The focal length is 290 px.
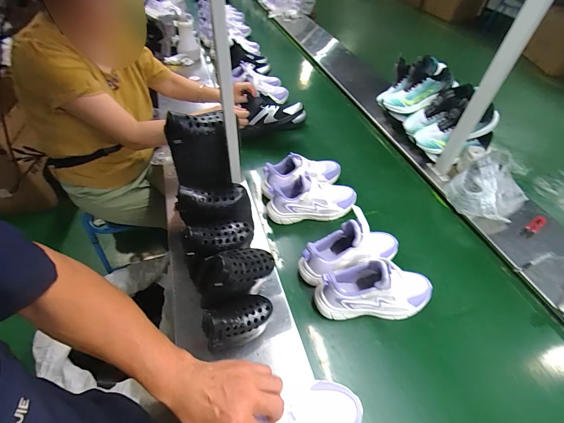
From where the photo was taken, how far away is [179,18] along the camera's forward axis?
1356mm

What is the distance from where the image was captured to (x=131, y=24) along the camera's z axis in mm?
1011

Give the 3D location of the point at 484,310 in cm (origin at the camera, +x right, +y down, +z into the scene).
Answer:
(45.8, 22.4, 65.2)

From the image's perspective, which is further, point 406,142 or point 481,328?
point 406,142

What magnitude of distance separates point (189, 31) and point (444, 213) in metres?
1.412

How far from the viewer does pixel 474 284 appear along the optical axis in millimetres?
696

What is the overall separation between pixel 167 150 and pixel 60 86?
304 millimetres

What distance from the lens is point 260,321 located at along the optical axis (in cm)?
52.0

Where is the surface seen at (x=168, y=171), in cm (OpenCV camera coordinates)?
(-36.1, -12.7, 91.4)

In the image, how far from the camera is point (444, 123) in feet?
2.800

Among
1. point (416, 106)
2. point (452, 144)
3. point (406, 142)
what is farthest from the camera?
point (406, 142)

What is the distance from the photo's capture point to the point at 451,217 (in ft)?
2.725

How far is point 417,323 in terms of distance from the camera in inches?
24.95

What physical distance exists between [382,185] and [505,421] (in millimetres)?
644

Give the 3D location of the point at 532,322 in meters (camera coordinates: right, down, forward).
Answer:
(0.543, 0.241, 0.627)

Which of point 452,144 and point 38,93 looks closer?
point 38,93

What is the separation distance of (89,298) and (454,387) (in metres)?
0.639

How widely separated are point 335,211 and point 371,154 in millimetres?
379

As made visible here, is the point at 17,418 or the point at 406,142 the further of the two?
the point at 406,142

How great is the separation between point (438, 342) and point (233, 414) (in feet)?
1.572

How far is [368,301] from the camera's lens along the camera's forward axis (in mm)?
585

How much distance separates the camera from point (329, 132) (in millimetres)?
1084

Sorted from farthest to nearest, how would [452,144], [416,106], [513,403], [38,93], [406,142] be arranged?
[406,142] → [416,106] → [452,144] → [38,93] → [513,403]
